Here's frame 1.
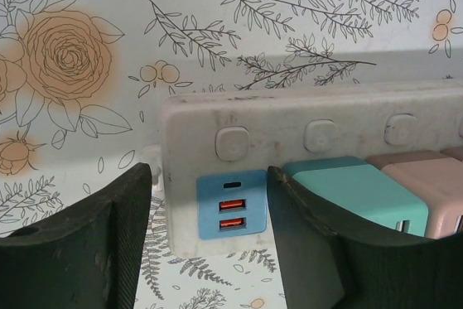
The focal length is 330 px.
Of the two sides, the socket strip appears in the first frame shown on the right.
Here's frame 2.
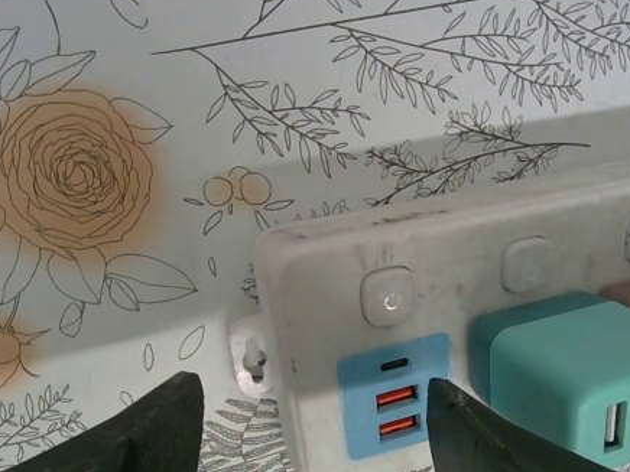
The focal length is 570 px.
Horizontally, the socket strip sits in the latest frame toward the right.
